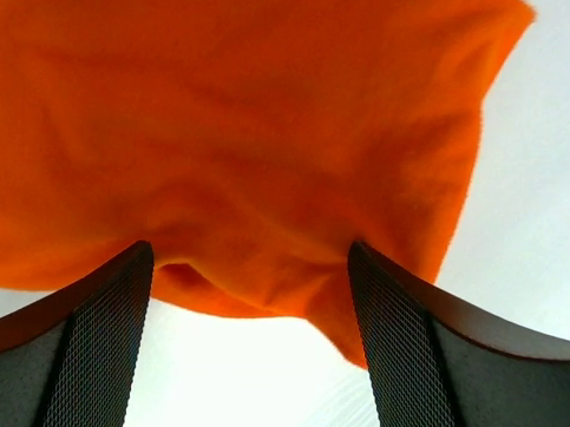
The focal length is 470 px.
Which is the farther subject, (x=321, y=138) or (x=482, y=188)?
(x=482, y=188)

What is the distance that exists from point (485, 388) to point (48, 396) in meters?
0.07

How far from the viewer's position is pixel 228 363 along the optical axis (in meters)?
0.23

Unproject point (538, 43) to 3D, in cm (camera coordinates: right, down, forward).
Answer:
(10.7, -7.2, 19.7)

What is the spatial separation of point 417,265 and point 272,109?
0.228 feet

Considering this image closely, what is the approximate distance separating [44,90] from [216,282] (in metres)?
0.08

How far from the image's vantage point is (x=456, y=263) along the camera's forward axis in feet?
0.76

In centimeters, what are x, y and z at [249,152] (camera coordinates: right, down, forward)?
(-1.1, -1.9, 14.6)

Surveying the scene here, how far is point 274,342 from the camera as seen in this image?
0.749ft

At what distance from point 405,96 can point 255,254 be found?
6.9cm

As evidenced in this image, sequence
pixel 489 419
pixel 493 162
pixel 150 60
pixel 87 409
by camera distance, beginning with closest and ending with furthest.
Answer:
pixel 489 419 → pixel 87 409 → pixel 150 60 → pixel 493 162

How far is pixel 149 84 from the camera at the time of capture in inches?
5.35

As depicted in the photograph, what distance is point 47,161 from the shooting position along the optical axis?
14.0 centimetres

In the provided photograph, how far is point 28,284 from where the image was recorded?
15.6 cm

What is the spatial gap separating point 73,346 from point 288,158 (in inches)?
3.39

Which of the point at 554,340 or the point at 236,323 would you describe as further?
the point at 236,323

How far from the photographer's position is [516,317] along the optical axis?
0.25m

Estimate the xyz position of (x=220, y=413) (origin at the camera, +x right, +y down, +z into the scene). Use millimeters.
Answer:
(-33, 102, 239)

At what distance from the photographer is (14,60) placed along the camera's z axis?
131 mm

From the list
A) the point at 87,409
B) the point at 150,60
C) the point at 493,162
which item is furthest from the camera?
the point at 493,162

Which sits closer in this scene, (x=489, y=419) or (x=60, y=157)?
(x=489, y=419)

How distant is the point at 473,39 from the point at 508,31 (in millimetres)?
15

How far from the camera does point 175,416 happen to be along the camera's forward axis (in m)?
0.23
